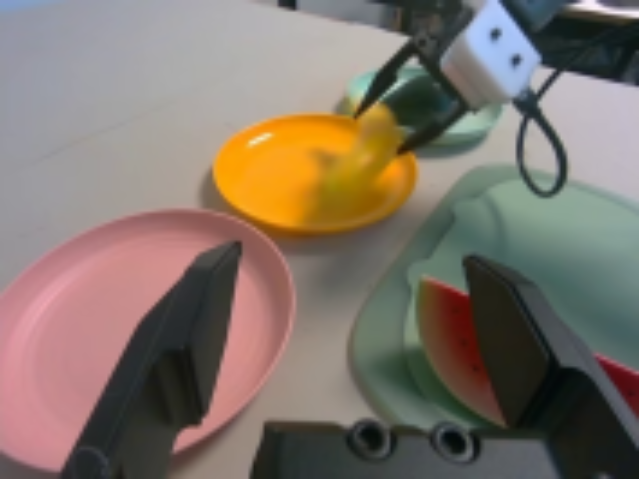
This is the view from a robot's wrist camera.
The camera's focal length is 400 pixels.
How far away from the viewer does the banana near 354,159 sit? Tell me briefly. 39.1 centimetres from the camera.
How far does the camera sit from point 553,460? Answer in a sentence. The depth is 5.7 centimetres.
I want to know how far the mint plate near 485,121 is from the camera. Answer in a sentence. It's about 49.2 centimetres away.
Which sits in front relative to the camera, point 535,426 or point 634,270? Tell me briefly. Point 535,426, by the look of it.
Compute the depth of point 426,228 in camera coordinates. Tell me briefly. Estimated at 35.2 centimetres.
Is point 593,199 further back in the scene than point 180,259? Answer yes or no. Yes.
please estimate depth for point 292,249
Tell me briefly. Looks like 33.5 centimetres.
